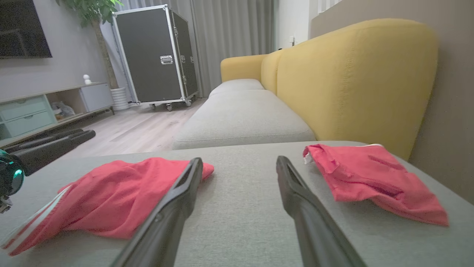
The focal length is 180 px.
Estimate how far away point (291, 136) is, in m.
0.665
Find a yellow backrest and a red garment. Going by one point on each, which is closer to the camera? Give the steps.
Yellow backrest: pixel (356, 75), depth ≈ 53.8 cm
Red garment: pixel (104, 204), depth ≈ 23.5 cm
Compare the depths: 23.5 < 53.8
Closer to the camera: red garment
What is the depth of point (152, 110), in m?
2.856
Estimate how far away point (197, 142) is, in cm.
67.8
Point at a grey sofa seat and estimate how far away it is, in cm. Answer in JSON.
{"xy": [242, 117], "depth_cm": 77.8}
